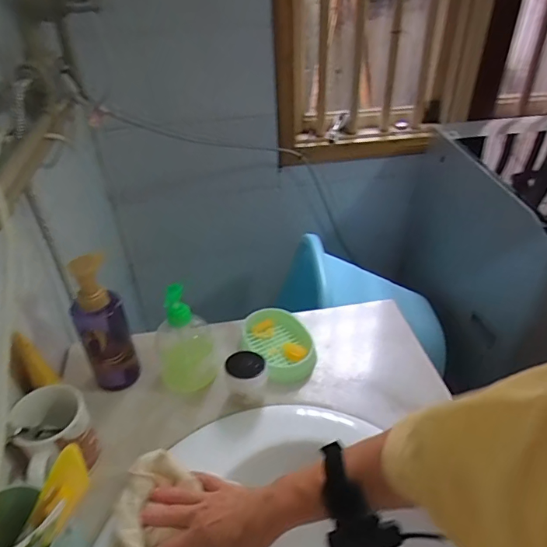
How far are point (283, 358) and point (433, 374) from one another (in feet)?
0.75

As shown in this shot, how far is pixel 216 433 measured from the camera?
59.4 cm

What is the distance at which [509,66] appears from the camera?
1828 mm

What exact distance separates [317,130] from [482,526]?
3.814ft

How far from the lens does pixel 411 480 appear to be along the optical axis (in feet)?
1.19

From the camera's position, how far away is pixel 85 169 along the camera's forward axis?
1156 mm

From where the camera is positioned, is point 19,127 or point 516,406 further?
point 19,127

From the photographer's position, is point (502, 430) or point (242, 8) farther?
point (242, 8)

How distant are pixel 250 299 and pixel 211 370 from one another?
2.889 ft

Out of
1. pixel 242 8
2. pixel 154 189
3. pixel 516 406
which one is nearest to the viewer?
pixel 516 406

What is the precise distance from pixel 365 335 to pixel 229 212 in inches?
27.98

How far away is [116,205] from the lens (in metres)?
1.25

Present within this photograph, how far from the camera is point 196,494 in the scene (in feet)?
1.63

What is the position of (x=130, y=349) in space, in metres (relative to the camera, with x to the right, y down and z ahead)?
(-0.210, 0.111, 0.657)

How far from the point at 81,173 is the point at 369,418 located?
3.113 feet

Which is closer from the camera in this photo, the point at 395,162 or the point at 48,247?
the point at 48,247

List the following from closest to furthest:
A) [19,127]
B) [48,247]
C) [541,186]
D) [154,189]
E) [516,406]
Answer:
[516,406], [19,127], [48,247], [154,189], [541,186]

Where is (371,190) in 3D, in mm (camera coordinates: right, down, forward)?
(295, -251, 1356)

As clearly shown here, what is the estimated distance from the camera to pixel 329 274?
1199 mm

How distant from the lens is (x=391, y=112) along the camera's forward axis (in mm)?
1344

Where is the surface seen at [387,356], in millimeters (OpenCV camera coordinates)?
(180, 131, 709)

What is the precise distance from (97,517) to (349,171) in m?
1.05

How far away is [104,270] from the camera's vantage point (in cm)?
134.6
